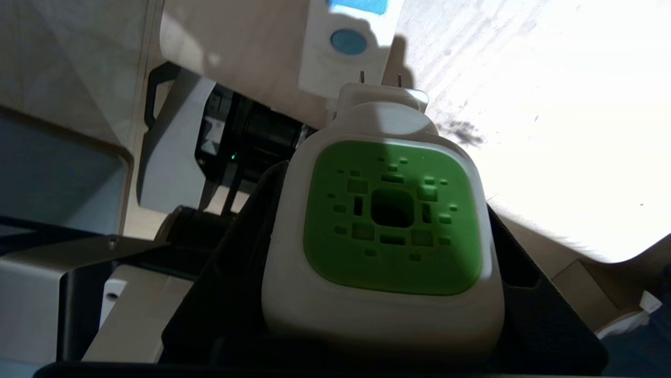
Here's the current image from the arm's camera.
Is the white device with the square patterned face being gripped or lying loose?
Being gripped
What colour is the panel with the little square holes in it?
The panel is green.
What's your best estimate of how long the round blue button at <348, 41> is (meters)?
approx. 0.023 m
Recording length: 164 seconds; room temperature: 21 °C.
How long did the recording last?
The recording lasted 164 seconds.
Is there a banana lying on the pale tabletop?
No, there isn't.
